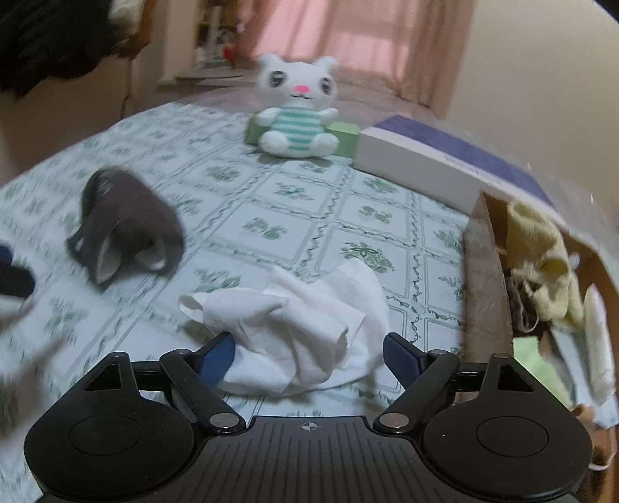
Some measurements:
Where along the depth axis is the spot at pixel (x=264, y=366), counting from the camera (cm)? 12.9
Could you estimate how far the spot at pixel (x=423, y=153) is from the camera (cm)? 36.6
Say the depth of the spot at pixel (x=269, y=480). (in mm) 40
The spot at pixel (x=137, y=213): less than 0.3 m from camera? Yes
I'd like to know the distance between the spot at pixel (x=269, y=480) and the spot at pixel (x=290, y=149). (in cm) 40.7
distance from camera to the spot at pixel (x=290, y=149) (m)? 0.391
